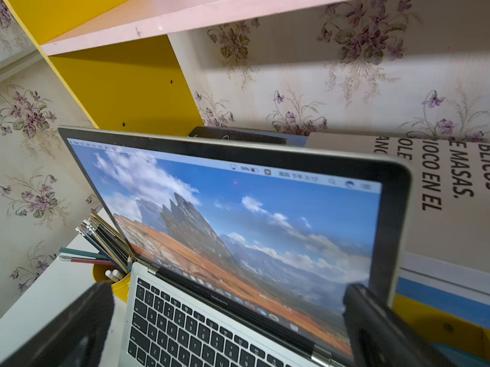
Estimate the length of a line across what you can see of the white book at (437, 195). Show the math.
Physical size ≈ 15.2 cm
Edges: (432, 277), (442, 140)
Size in the image = √((442 − 432)² + (277 − 140)²) = 137 px
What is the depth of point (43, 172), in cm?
63.1
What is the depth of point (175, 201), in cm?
20.7
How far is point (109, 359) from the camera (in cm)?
41.1
